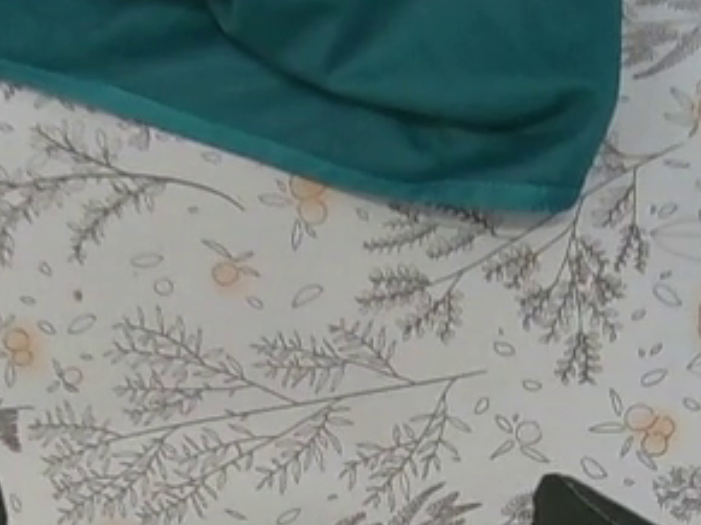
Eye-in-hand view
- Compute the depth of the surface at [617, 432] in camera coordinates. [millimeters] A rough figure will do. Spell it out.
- Three hundred seventeen millimetres.
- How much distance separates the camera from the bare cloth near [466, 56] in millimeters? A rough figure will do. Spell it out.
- Three hundred thirty-one millimetres.
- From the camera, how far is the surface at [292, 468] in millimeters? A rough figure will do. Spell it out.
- Three hundred seventeen millimetres.
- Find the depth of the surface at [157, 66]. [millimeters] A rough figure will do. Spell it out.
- Three hundred forty-two millimetres.
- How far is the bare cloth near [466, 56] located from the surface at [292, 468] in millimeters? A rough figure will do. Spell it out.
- One hundred fifty millimetres.
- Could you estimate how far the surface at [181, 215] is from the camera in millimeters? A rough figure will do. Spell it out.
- Three hundred thirty-three millimetres.
